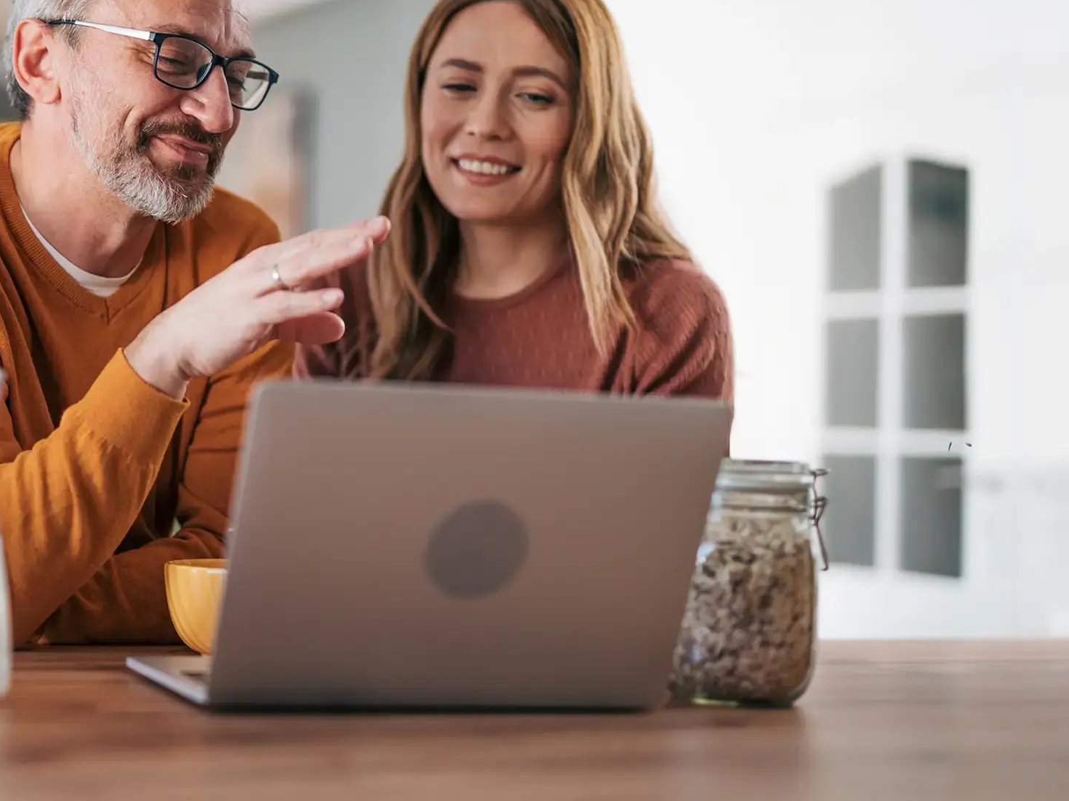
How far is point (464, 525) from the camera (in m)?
0.89
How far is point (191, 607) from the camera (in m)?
1.13
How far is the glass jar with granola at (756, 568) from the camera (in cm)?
100.4
